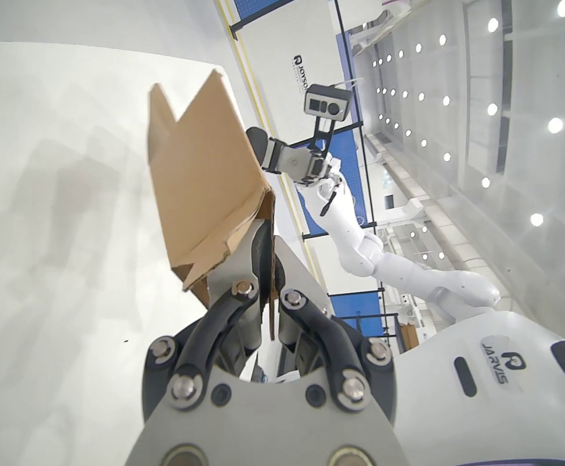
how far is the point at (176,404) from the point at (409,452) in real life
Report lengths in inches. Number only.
22.3
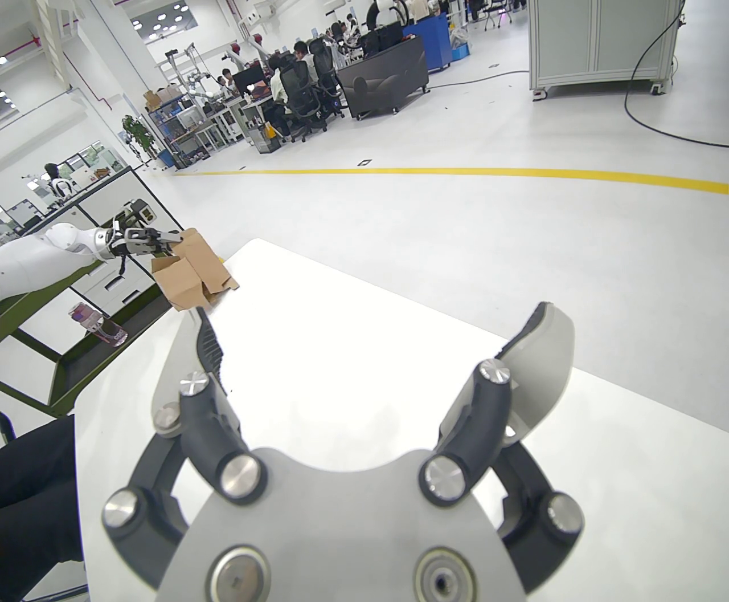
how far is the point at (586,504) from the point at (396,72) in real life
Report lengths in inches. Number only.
141.8
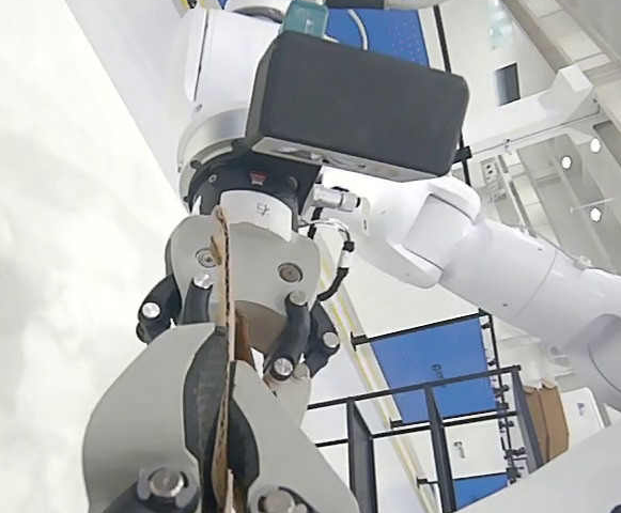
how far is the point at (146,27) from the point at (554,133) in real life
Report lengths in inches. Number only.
182.8
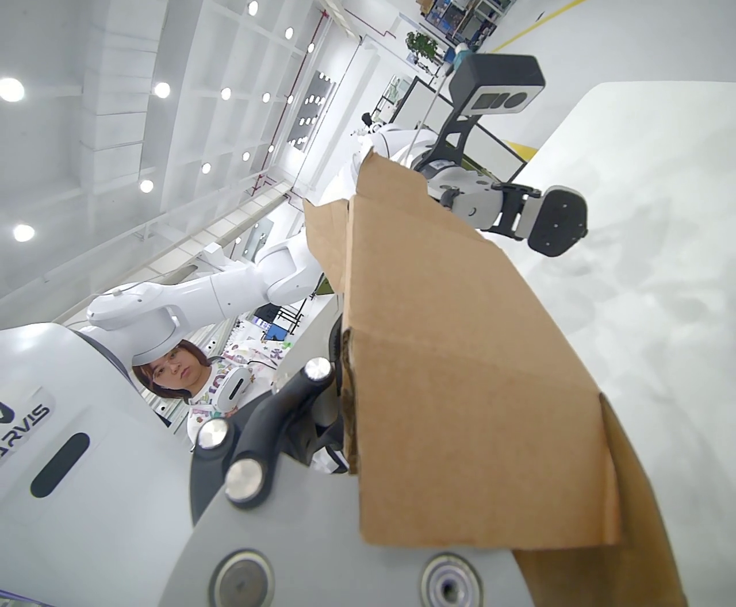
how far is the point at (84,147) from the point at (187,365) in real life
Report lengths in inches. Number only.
173.6
